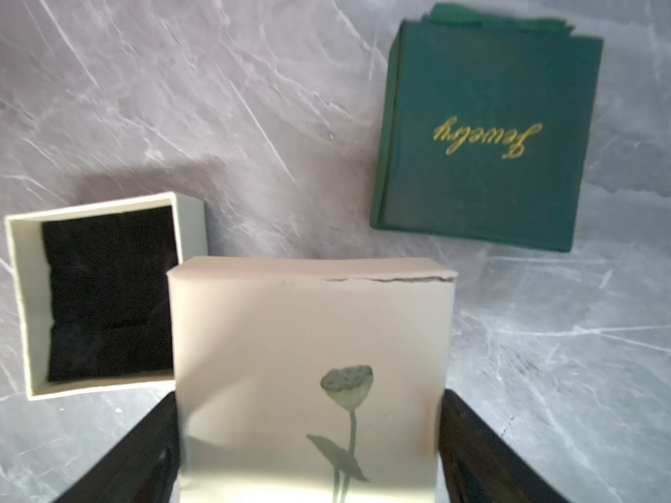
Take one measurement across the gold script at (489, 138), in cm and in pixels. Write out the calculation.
Actual size ≈ 3.8 cm
Edges: (434, 134), (524, 141)
Size in pixels = √((524 − 434)² + (141 − 134)²) = 90 px
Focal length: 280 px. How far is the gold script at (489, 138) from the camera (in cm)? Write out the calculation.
Depth = focal length × actual size ÷ size in pixels = 280 × 3.8 ÷ 90 = 11.8 cm
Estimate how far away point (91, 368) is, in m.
0.144
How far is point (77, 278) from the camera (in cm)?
14.8
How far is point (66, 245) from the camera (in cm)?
14.8
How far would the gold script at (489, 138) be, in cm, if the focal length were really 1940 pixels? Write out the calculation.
Depth = focal length × actual size ÷ size in pixels = 1940 × 3.8 ÷ 90 = 81.9 cm
